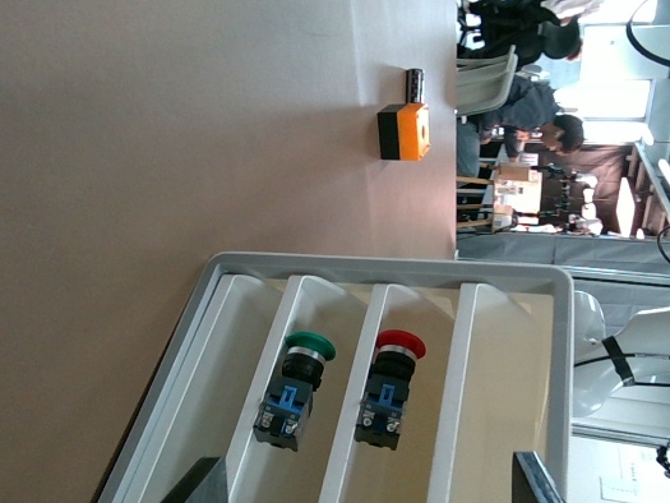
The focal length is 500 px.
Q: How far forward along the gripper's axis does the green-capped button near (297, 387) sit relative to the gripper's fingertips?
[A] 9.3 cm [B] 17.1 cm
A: [B]
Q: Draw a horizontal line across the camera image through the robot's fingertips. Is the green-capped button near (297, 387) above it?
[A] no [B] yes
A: [B]
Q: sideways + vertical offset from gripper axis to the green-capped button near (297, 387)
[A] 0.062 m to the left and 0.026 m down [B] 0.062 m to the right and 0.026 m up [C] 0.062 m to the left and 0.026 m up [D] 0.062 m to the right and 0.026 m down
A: [A]
